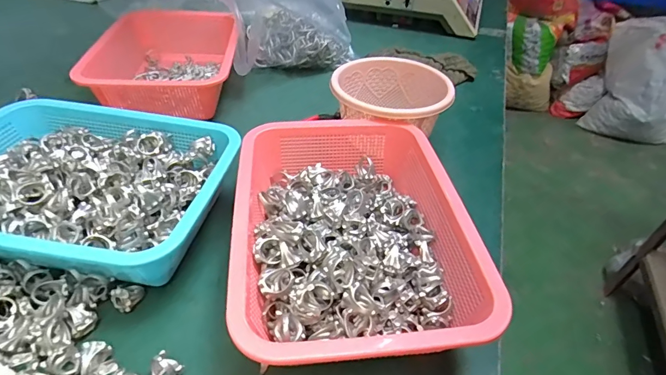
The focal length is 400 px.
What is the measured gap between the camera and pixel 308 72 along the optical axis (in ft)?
2.32

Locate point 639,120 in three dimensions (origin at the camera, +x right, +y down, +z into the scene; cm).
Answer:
(151.4, -33.0, 195.5)

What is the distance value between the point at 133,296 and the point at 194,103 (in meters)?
0.30

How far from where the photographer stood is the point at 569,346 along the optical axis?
1.06 metres

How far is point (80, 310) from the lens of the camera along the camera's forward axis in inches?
12.26

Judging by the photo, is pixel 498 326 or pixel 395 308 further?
pixel 395 308

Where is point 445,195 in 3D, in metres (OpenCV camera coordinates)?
(0.102, 0.007, 0.359)

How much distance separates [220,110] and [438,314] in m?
0.42

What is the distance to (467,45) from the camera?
0.82m

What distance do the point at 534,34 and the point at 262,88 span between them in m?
1.71

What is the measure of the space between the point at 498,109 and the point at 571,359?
2.634 ft

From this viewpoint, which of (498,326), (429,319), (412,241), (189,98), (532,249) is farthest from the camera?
(532,249)

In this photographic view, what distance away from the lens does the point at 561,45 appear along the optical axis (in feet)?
6.50

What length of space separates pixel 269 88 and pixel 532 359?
971 mm

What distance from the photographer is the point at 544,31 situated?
1855 millimetres

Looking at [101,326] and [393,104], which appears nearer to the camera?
[101,326]

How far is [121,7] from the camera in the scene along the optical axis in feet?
2.61

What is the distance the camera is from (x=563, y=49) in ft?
6.52

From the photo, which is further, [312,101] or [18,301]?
[312,101]

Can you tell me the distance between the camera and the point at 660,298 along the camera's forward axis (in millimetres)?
1108

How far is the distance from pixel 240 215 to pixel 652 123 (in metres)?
2.35

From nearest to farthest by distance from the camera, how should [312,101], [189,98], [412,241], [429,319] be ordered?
[429,319]
[412,241]
[189,98]
[312,101]

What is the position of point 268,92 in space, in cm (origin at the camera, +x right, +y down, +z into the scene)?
(-10.4, -15.4, 64.2)
